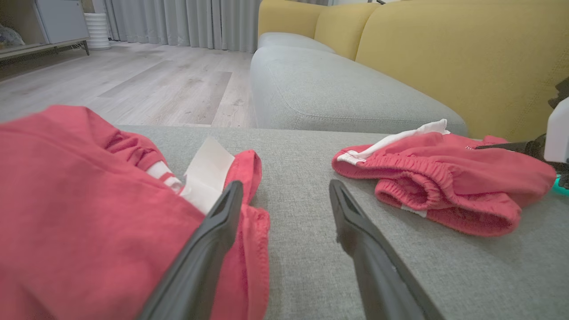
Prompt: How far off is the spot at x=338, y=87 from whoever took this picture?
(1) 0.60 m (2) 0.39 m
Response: 1

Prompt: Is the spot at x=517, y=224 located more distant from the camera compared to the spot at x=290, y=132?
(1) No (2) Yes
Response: 1

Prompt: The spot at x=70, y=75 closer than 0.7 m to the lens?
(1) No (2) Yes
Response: 1

